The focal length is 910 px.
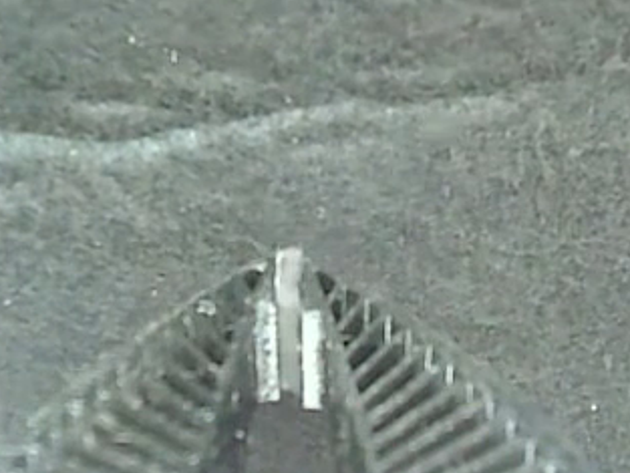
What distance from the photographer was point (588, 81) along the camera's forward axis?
0.398 feet

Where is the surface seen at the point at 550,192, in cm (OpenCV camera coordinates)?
(3.3, -0.6, 12.7)

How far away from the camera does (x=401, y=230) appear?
130mm

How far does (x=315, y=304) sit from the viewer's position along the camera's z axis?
0.116m

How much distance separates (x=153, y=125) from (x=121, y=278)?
0.023 meters

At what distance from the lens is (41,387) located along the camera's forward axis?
0.142 meters

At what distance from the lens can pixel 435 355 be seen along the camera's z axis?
0.104 m

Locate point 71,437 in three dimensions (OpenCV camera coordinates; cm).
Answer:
(-2.4, 2.0, 9.5)

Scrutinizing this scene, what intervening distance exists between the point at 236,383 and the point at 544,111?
55 mm

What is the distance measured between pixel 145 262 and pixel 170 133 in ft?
0.063

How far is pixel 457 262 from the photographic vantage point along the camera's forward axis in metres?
0.131

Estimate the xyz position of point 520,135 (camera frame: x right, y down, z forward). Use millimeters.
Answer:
(28, -14, 125)

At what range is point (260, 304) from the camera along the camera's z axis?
0.379 feet

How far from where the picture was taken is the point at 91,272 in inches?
5.29

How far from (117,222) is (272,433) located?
0.128ft

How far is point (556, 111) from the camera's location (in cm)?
12.3
